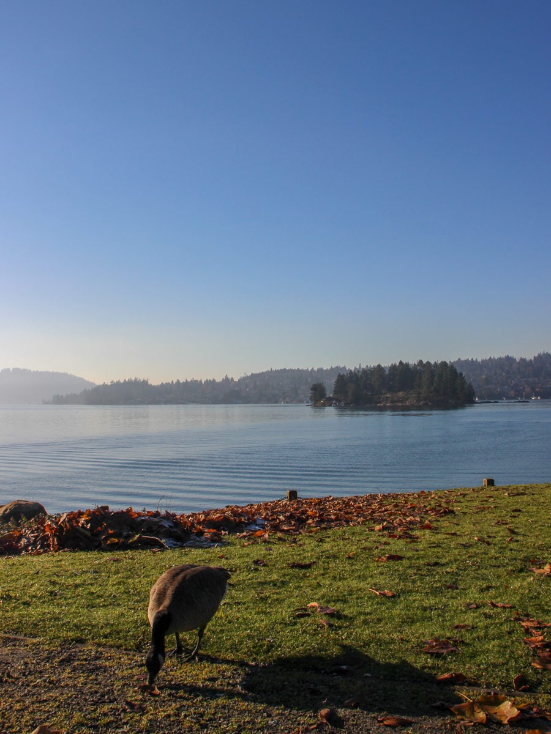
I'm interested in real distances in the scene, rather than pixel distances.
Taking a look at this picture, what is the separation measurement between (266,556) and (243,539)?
1.95 meters

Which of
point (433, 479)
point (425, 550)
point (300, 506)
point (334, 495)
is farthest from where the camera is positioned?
point (433, 479)

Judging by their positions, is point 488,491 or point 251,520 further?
point 488,491

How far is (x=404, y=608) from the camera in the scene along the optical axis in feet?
21.0

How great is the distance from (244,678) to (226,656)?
476mm

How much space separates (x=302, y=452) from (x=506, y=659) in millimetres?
46205

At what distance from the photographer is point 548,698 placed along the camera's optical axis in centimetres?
442

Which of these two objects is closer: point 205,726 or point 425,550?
point 205,726

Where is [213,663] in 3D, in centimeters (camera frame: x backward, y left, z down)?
(-513, 60, 291)

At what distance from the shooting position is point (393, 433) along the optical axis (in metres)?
72.2

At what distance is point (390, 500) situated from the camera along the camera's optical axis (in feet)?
58.5

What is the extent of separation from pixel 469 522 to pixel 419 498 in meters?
5.31

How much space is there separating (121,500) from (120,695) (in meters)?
24.6

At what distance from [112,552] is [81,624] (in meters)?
3.90

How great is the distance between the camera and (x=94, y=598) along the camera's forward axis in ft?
22.9

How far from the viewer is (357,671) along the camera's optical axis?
4.96 m

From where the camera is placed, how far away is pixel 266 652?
5312 millimetres

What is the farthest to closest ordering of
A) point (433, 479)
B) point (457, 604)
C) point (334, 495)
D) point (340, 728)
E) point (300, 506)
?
point (433, 479) > point (334, 495) > point (300, 506) > point (457, 604) > point (340, 728)

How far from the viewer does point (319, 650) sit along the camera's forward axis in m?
5.34

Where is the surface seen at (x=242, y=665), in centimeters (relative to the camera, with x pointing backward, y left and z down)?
(-511, 32, 291)

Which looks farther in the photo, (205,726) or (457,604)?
(457,604)

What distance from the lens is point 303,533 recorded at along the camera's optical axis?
1162cm

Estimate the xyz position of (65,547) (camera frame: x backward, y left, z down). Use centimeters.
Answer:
(-1039, 416, 357)
